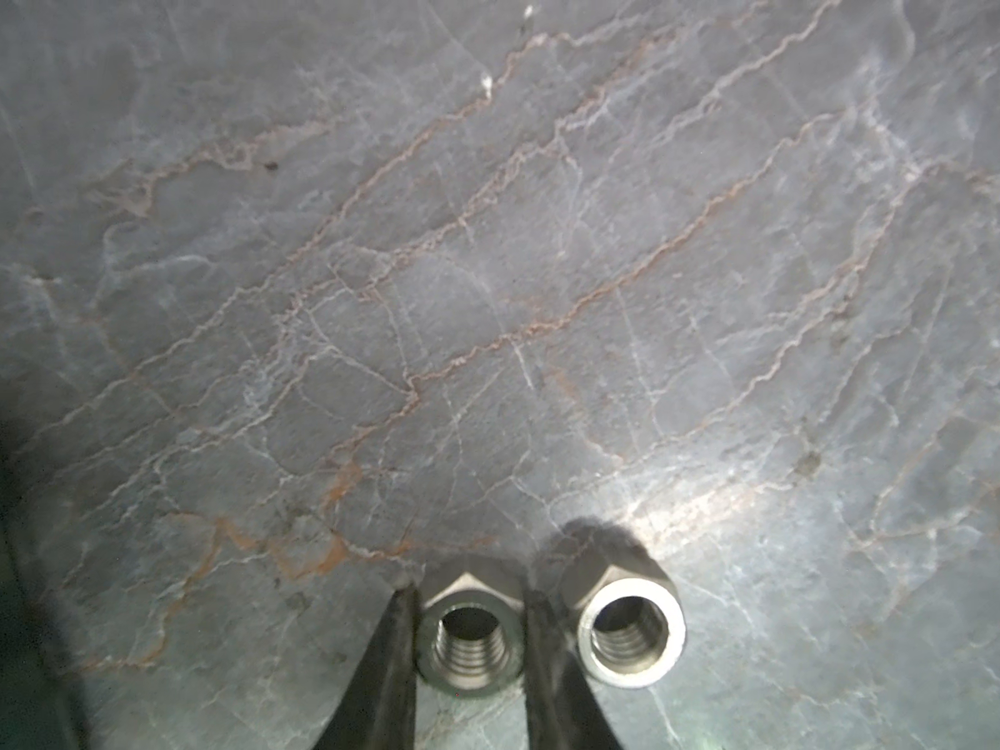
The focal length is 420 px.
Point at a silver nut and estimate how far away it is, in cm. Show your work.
Pixel: (617, 592)
Edge pixels: (575, 629), (678, 599)
Size in pixels = sqrt((678 - 575)^2 + (629 - 599)^2) = 107 px
Actual size: about 2.3 cm
Depth = focal length * actual size / size in pixels = 420 * 2.3 / 107 = 9.0 cm
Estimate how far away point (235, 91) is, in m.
0.087
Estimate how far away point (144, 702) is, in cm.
10.0
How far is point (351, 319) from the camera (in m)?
0.092
